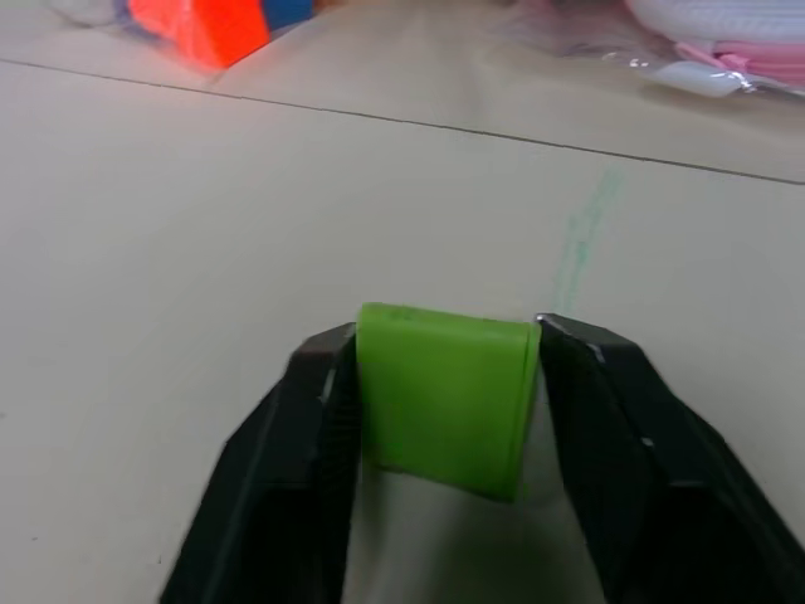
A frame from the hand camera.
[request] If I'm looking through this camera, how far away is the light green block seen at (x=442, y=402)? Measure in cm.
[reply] 8.4cm
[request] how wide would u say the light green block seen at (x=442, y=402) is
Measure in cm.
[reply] 2.9cm
